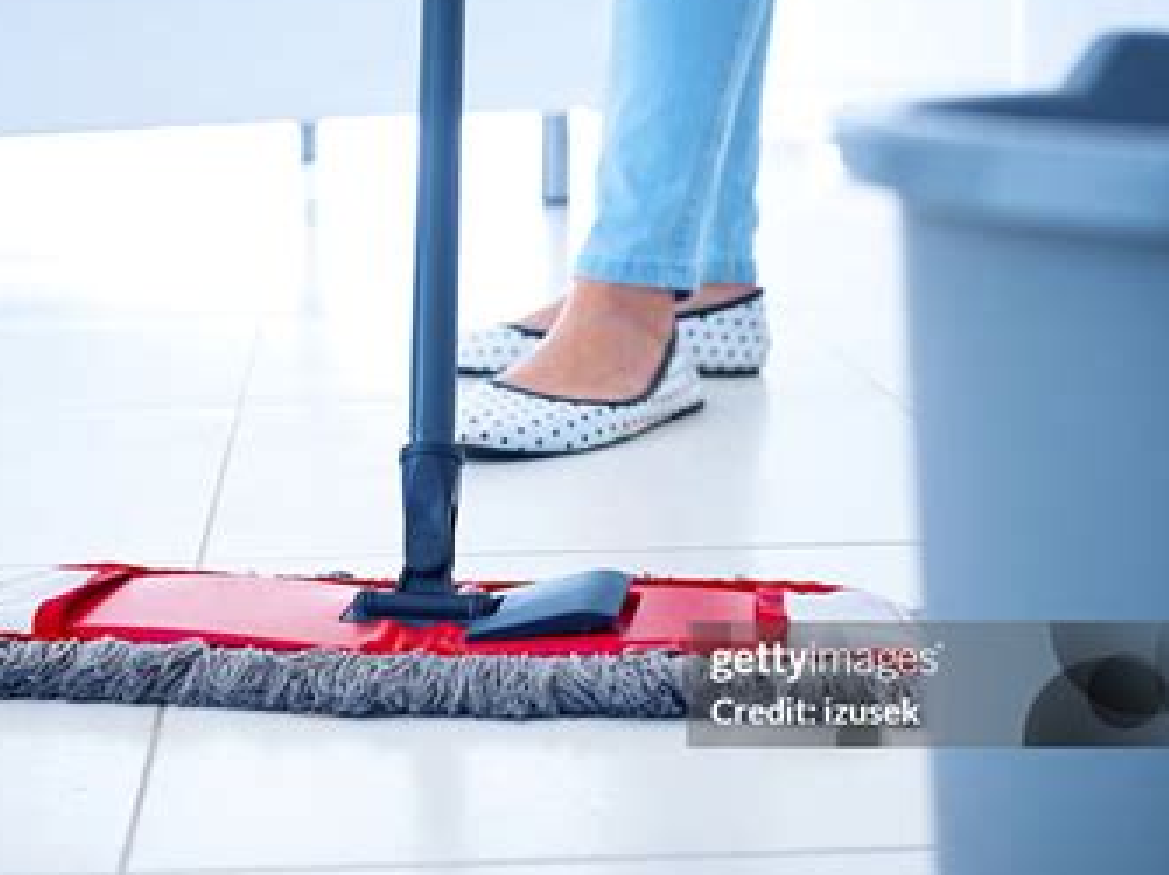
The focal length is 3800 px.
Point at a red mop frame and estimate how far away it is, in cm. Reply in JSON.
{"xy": [330, 600], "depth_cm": 206.0}
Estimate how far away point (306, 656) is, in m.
1.974
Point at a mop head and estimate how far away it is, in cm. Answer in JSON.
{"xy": [309, 649], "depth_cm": 198.6}
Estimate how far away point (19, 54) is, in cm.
375.4
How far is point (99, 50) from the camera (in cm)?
379.0
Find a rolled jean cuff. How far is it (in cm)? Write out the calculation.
Location: (642, 274)
Edge pixels: (579, 267), (701, 281)
Span in pixels = √((701 - 579)² + (281 - 267)²) = 123 px
Actual span ≈ 8.8 cm
Depth = focal length × actual span / span in pixels = 3800 × 8.8 / 123 = 271.9 cm
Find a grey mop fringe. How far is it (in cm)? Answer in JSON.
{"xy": [285, 673], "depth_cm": 196.0}
